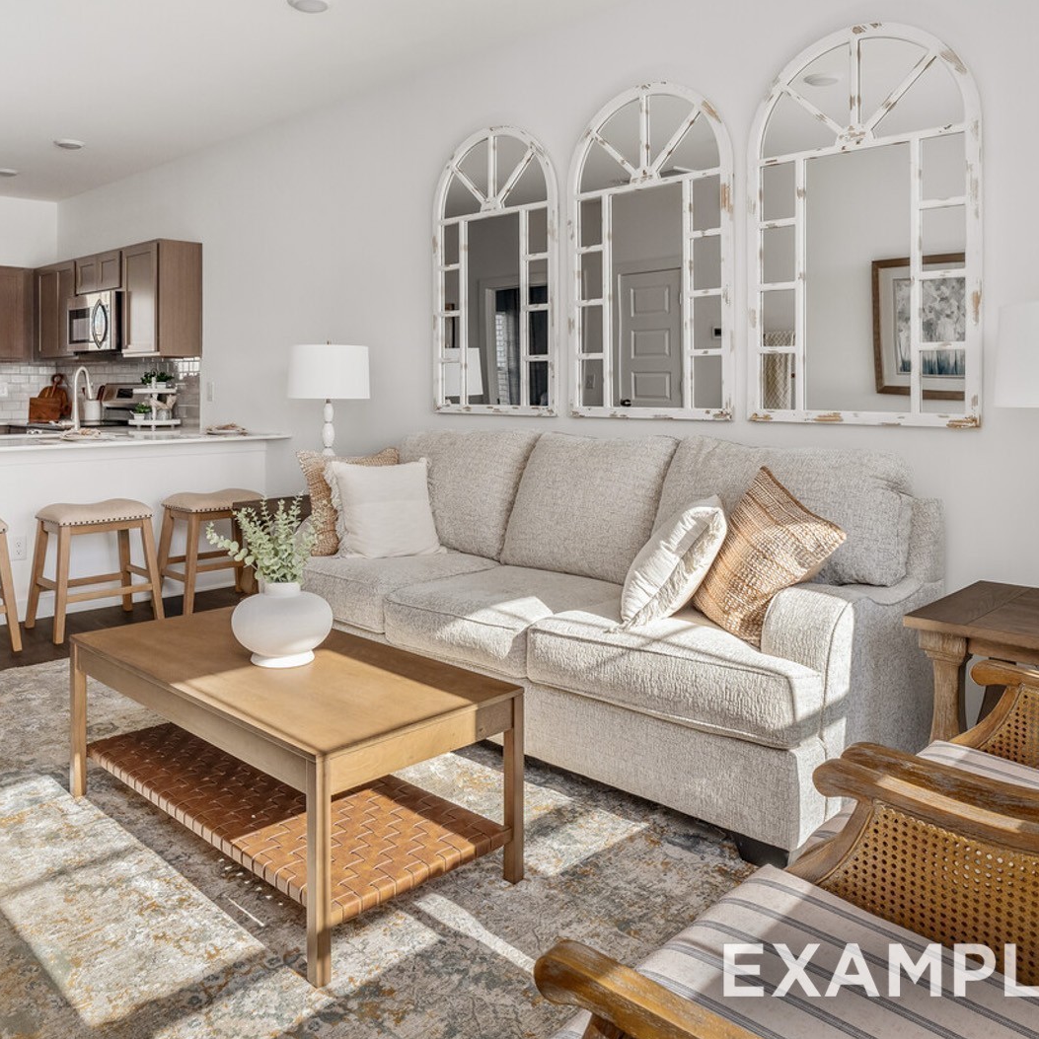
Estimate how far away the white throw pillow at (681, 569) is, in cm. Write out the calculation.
Edges: (714, 495), (633, 627)
True size ≈ 43.8 cm
Size in the image = √((714 − 633)² + (627 − 495)²) = 155 px
Focal length ≈ 1000 px
Depth = focal length × true size / size in the image = 1000 × 43.8 / 155 = 282.6 cm
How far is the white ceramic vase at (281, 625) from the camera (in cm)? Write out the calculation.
Edges: (231, 623), (332, 623)
True size ≈ 25.5 cm
Size in the image = 332 − 231 = 101 px
Depth = focal length × true size / size in the image = 1000 × 25.5 / 101 = 252.5 cm
